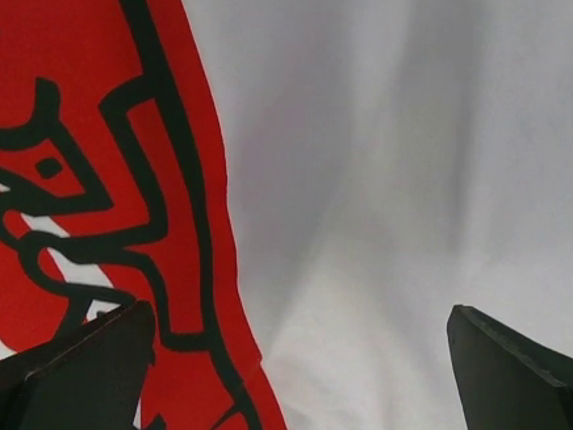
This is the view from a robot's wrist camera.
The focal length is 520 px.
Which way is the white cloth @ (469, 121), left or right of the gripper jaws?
right
